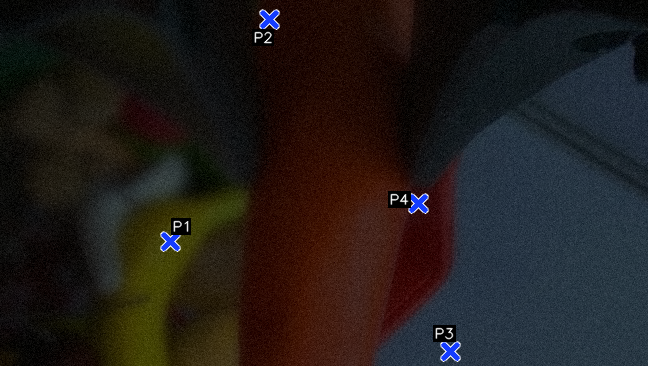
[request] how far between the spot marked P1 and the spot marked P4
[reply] About 15.6cm apart.
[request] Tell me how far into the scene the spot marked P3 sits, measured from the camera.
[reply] It's 61.6cm away.
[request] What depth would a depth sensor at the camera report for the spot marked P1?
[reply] Maybe 32.5cm.
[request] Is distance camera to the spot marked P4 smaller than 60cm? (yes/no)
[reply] Yes
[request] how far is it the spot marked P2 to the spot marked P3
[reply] I get 52.5cm.
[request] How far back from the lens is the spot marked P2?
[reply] The depth is 14.1cm.
